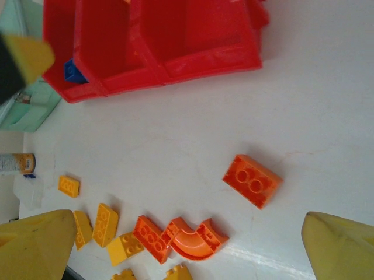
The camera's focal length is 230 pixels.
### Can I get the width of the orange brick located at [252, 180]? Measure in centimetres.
I'd estimate 3.5 cm.

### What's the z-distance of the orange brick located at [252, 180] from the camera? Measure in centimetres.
Around 21.9 cm.

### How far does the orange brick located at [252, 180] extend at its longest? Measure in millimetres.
49 mm or so.

